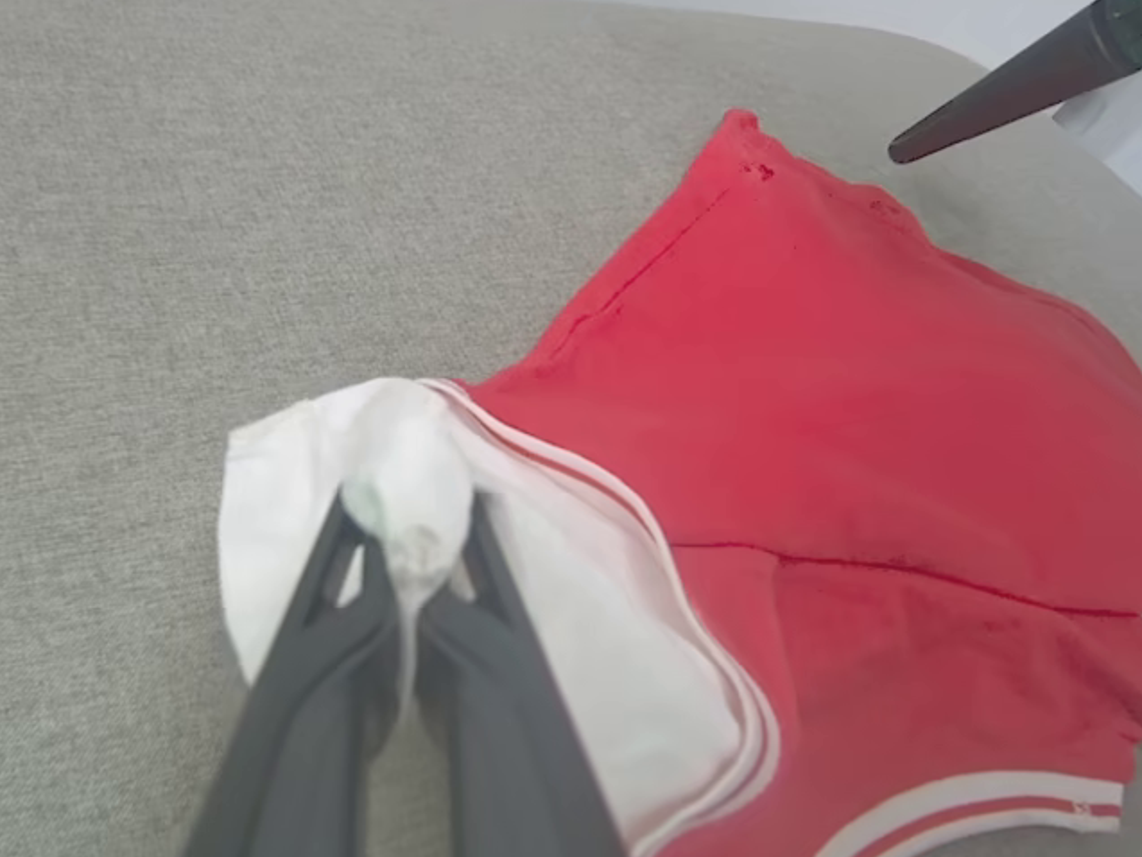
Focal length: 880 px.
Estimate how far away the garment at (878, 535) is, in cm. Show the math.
Actual size ≈ 25.1 cm
Opposite edges: (649, 220), (1093, 831)
Apparent size = √((1093 − 649)² + (831 − 220)²) = 755 px
Distance = focal length × actual size / apparent size = 880 × 25.1 / 755 = 29.3 cm
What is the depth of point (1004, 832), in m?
0.248
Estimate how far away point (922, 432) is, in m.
0.302
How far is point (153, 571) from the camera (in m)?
0.214
